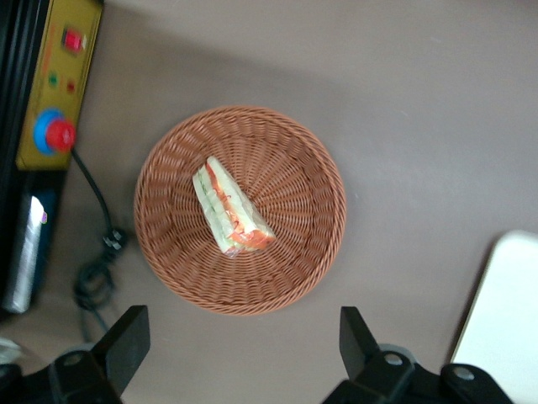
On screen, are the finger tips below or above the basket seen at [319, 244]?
below

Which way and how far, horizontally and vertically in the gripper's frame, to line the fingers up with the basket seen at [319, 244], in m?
right: 0.083 / down: 0.053

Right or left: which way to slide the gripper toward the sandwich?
left

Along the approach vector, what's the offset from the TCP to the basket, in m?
0.302

